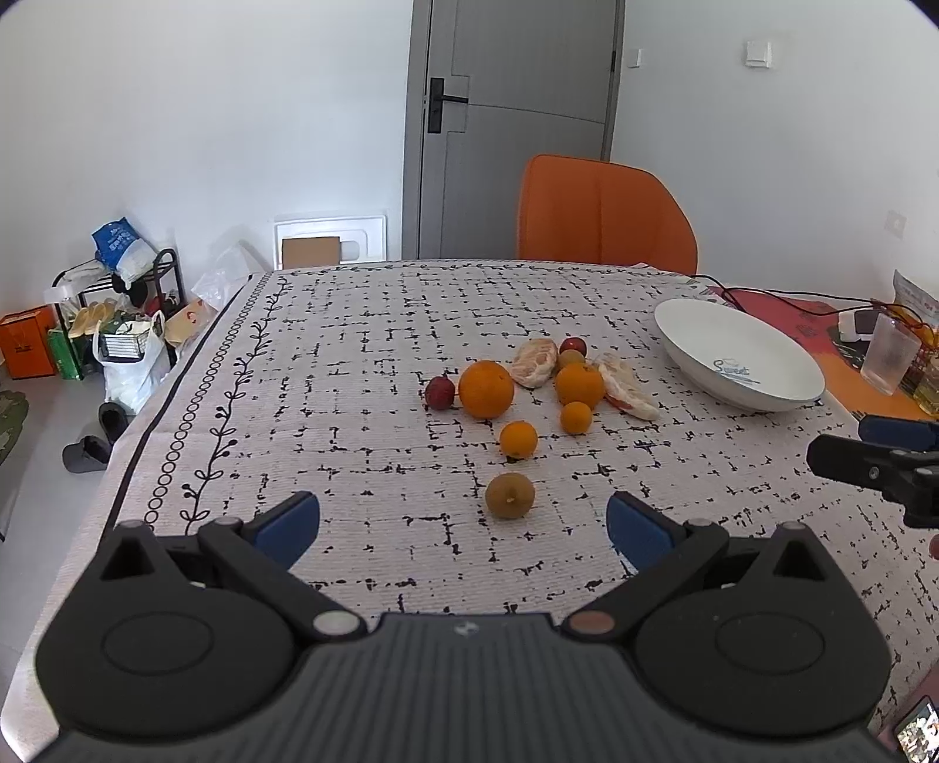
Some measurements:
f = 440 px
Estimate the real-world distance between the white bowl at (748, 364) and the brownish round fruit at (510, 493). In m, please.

0.354

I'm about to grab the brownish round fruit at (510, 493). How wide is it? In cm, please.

2.8

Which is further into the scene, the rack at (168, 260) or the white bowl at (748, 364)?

rack

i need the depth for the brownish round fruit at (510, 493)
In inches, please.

9.2

